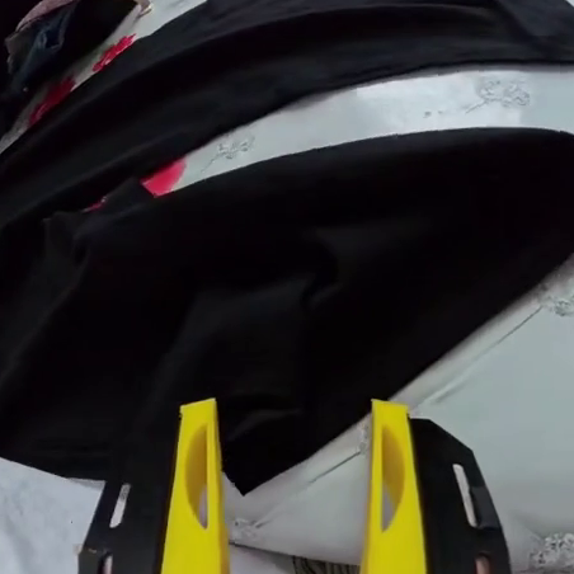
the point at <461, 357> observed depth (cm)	18.1
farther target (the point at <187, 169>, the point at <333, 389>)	point at <187, 169>
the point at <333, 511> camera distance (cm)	17.7
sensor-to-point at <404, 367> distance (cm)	18.8
